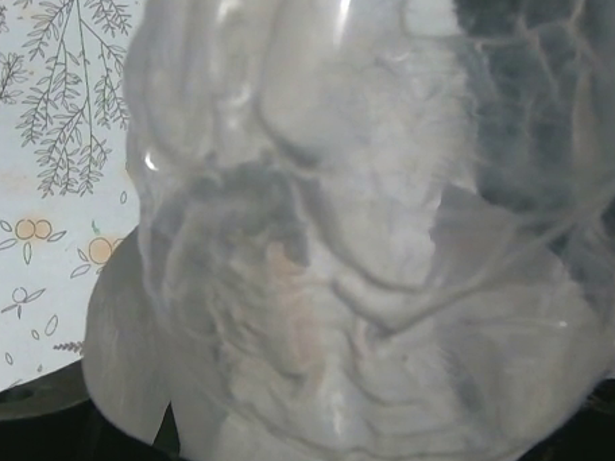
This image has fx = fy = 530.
Relative to the camera, the spot at pixel (96, 142) sits at a depth of 271 millimeters.
The spot at pixel (113, 58) is at a depth of 278 millimeters.
The spot at pixel (7, 11) appears at a camera distance of 278 millimeters.
In this image, the depth of the spot at pixel (60, 6) is roughly 280 millimeters.
From the lens, the spot at pixel (33, 248) is about 262 millimeters away.
In camera coordinates, the spot at pixel (39, 189) has a depth of 266 millimeters.
From the viewpoint of this photo, the spot at pixel (45, 267) is 261 millimeters away.
